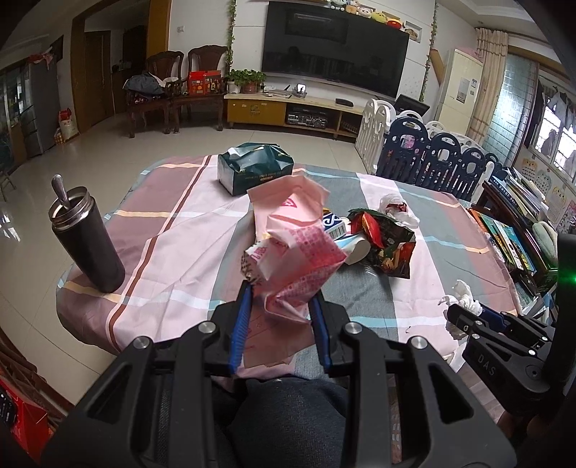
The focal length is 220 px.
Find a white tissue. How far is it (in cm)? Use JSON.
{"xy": [406, 218], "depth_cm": 39.7}
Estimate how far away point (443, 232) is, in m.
0.453
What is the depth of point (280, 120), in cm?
211.7
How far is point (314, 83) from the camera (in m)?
2.165
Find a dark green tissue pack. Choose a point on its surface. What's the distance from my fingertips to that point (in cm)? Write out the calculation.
Where the fingertips would meet: pixel (278, 289), depth ≈ 13.1 cm
Dark green tissue pack: pixel (251, 165), depth ≈ 45.0 cm
Forward = object depth - fingertip depth = 45.0 - 13.1 = 31.9 cm
Right of the fingertips ≈ -5.8 cm
Down from the fingertips ≈ -17.5 cm
Straight-line distance = √(forward² + right² + down²) = √(31.9² + (-5.8)² + (-17.5)²) = 36.8 cm
